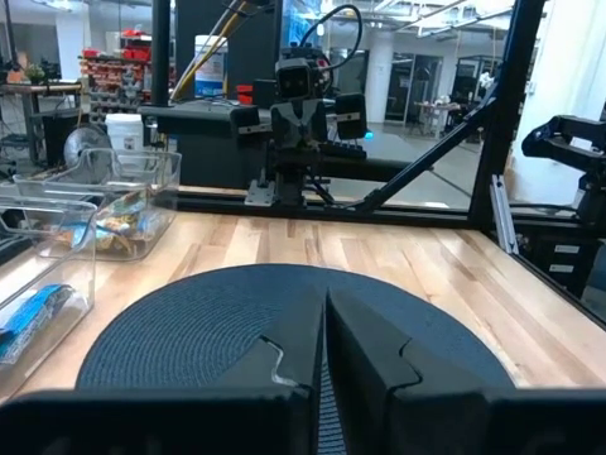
**Question:** Say the depth of pixel [62, 325]. Answer in m. Format: JSON
**Answer:** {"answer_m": 0.321}

**Question:** If you stretched a string from pixel [62, 325] straight to pixel [405, 72], how long would it be? Answer in m. Format: JSON
**Answer:** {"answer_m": 3.588}

**Question:** What distance separates pixel [405, 72] from the camera? Answer in m. Format: JSON
**Answer:** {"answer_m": 3.464}

**Question:** Give me the depth of pixel [41, 72]. Answer in m. Format: JSON
**Answer:** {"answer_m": 3.403}

**Question:** Can you tell how far pixel [206, 281] is from the camera? Answer in m. Format: JSON
**Answer:** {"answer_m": 0.396}

**Question:** camera to pixel [490, 325] distance pls
Answer in m. Format: JSON
**Answer:** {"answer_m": 0.381}

